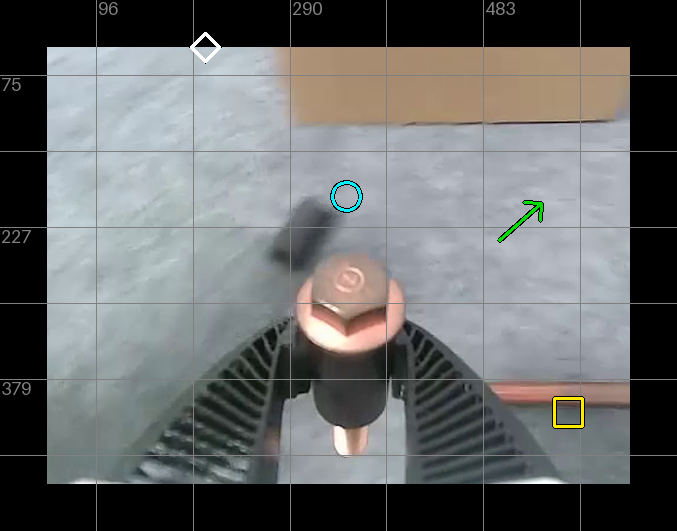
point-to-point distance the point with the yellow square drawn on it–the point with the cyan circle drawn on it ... 150 mm
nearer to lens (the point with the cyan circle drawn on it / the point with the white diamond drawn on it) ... the point with the cyan circle drawn on it
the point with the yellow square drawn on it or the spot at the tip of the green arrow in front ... the point with the yellow square drawn on it
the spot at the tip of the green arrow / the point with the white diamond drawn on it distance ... 244 mm
